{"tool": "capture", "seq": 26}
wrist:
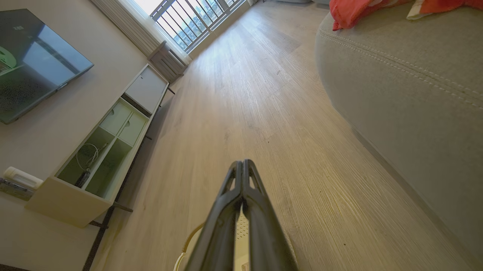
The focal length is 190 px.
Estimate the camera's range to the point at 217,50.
Approximately 277.4 centimetres.
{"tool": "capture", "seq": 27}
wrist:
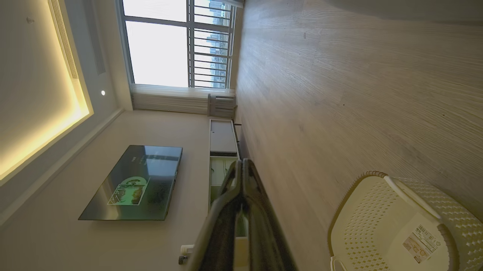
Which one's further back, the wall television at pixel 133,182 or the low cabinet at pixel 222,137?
The low cabinet lies farther out.
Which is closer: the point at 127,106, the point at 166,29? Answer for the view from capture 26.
The point at 127,106 sits closer.
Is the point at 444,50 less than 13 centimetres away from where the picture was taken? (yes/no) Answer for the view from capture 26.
No.
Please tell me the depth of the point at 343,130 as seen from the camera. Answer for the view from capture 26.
Approximately 62.5 centimetres.
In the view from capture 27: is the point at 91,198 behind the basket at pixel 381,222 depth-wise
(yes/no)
Yes.
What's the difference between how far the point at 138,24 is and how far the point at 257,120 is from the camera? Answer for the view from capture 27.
171.2 centimetres more distance.
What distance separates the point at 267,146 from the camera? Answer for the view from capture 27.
Its depth is about 166.5 centimetres.
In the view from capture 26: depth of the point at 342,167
Roughly 55.3 centimetres.
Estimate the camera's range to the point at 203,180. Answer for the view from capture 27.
Maybe 227.0 centimetres.
